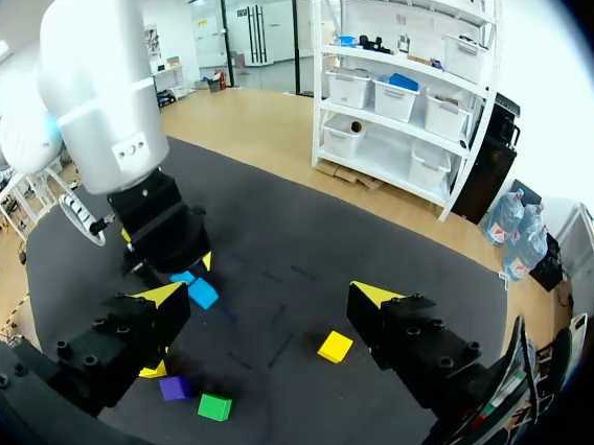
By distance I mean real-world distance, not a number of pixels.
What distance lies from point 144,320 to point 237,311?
0.818 ft

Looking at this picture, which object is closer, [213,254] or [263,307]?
[263,307]

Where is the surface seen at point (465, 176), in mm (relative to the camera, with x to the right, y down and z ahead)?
(1054, -261, 1052)

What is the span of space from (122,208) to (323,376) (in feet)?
0.959

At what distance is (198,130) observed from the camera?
216.2 centimetres

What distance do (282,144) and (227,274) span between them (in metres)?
1.752

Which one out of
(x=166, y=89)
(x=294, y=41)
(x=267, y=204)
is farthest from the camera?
(x=166, y=89)

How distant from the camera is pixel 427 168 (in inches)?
46.47

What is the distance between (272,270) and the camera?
0.337m

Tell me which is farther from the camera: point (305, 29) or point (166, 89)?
point (166, 89)

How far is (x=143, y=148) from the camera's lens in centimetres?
13.4

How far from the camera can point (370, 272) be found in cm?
33.3

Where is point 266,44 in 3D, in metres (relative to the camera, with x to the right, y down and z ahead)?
(-0.395, -2.634, 2.471)

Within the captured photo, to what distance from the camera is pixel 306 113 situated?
7.864ft

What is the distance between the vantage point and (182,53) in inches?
101.70

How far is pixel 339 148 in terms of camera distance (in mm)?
1489

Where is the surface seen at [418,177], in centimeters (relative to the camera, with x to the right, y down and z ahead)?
(79.3, -27.8, 125.6)

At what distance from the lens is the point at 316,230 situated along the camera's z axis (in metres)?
0.390

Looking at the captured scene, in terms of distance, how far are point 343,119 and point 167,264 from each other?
155.4 centimetres

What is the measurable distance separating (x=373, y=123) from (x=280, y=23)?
220.2 cm

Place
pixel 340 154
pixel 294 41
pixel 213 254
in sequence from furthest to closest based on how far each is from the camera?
pixel 294 41 > pixel 340 154 > pixel 213 254

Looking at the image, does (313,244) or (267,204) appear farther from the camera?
(267,204)

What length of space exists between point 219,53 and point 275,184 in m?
3.823
